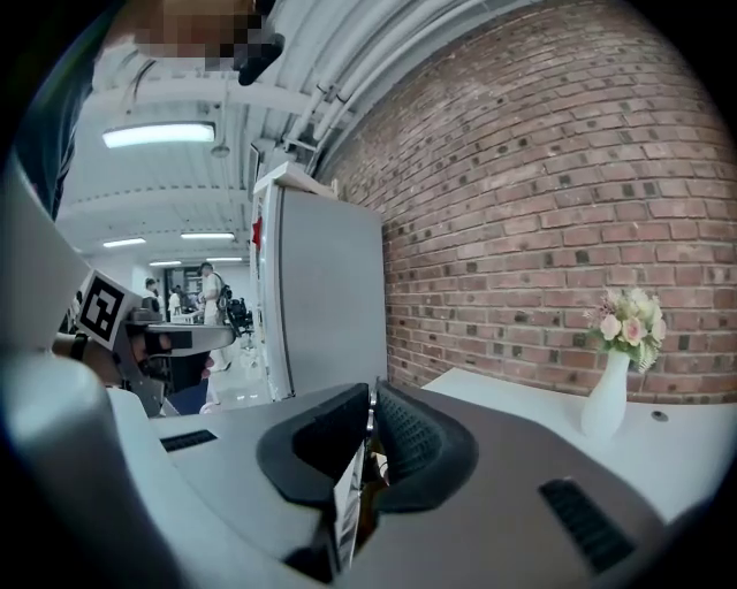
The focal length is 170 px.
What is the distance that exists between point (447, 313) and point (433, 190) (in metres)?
0.56

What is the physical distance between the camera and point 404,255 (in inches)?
34.87

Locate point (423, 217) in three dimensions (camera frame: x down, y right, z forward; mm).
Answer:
(-363, 242, 775)

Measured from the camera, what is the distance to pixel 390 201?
0.94 m

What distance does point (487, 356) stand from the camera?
562 mm

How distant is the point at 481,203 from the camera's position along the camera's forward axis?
0.55 metres

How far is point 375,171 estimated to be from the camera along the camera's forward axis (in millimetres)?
1037

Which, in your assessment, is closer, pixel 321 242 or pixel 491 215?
pixel 491 215

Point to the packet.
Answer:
(343, 497)

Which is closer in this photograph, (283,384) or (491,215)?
(491,215)

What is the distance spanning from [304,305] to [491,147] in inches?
38.11

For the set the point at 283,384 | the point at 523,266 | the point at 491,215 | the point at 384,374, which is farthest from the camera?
the point at 384,374

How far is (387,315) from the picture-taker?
3.332 feet

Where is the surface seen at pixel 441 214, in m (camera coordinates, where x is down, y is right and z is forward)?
(-0.348, 0.303, 0.695)

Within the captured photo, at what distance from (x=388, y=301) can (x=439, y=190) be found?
63.4 cm

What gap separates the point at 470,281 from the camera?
61.8 centimetres

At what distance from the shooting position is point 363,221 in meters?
0.83

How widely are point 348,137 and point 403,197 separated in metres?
1.16
